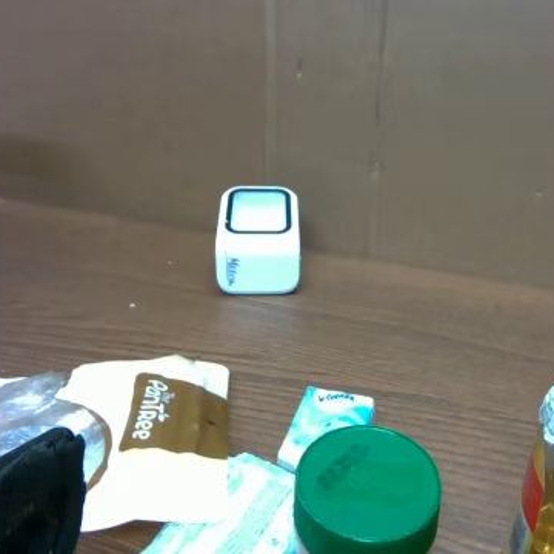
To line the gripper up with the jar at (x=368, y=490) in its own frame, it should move 9 mm to the right and 102 mm down.
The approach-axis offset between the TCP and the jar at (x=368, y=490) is 85 mm.
